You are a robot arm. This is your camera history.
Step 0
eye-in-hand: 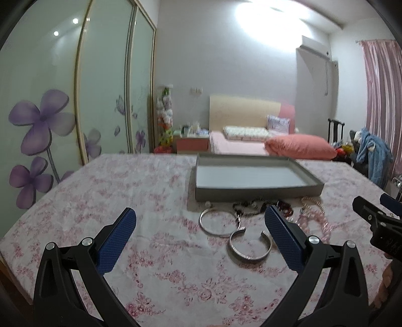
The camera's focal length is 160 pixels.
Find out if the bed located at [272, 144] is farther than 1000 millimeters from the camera yes
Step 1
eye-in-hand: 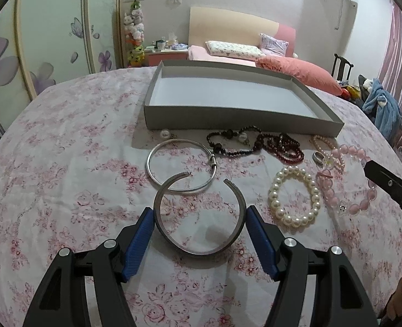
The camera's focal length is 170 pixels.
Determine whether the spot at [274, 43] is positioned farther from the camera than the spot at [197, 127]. yes
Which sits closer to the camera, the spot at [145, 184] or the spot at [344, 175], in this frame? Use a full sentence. Of the spot at [145, 184] and the spot at [344, 175], the shallower in depth is the spot at [145, 184].
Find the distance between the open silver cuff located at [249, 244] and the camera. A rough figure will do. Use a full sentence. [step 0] Seen from the camera, the open silver cuff located at [249, 244] lies at a depth of 204 millimeters.
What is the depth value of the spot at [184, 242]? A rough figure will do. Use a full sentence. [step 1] The depth of the spot at [184, 242] is 120 millimeters.
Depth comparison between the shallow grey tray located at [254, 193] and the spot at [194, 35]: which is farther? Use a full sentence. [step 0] Looking at the shallow grey tray located at [254, 193] and the spot at [194, 35], the one further back is the spot at [194, 35].
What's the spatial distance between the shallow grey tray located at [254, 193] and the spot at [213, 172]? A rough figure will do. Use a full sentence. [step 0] The segment joining the shallow grey tray located at [254, 193] and the spot at [213, 172] has a length of 160 millimeters.
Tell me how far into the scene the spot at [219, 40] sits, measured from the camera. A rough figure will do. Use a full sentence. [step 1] The spot at [219, 40] appears at a camera distance of 1731 millimeters.
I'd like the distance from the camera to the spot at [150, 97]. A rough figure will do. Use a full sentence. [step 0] In camera coordinates, the spot at [150, 97] has a depth of 2118 millimeters.
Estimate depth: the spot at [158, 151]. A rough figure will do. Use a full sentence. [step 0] The spot at [158, 151] has a depth from the camera of 2122 millimeters.
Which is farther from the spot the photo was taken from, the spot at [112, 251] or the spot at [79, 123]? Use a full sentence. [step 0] Of the two, the spot at [112, 251] and the spot at [79, 123], the farther is the spot at [79, 123].
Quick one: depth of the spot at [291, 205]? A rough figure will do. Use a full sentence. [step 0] The depth of the spot at [291, 205] is 287 millimeters.
